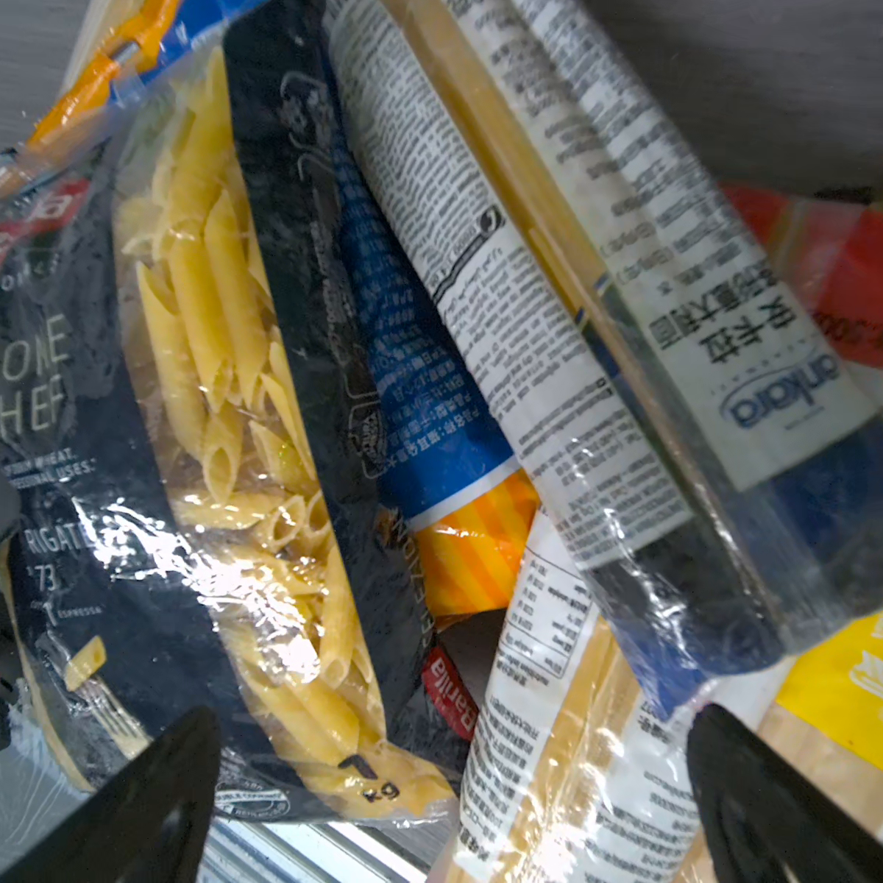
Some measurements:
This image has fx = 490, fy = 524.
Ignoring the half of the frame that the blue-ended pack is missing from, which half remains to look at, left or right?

right

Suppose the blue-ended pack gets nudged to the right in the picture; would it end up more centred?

no

